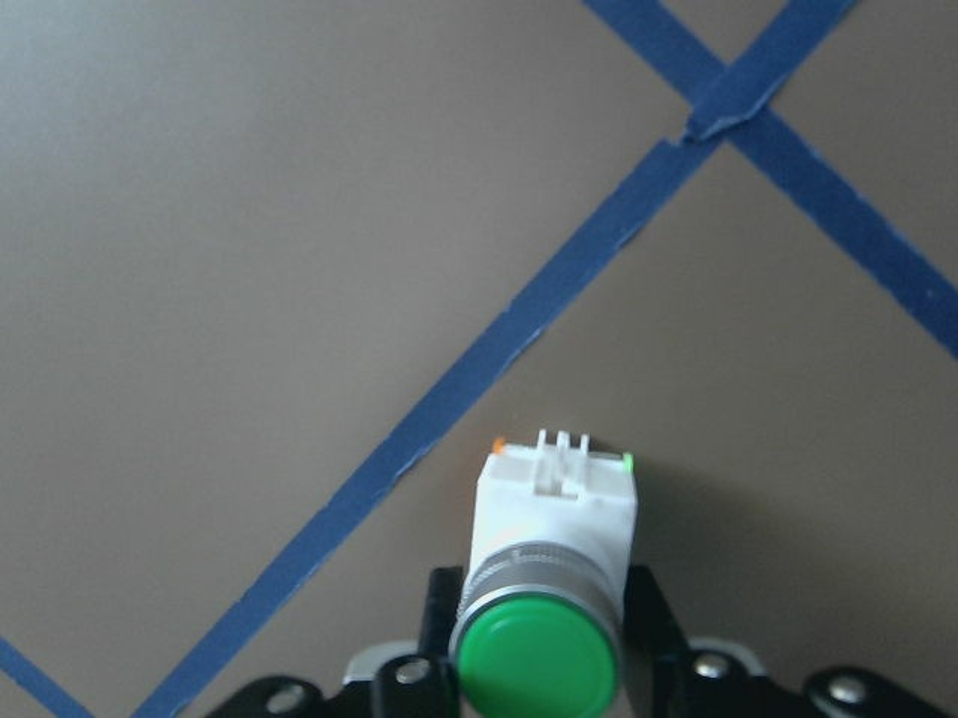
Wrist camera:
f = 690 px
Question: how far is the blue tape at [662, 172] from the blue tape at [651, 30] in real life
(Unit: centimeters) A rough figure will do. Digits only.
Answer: 3

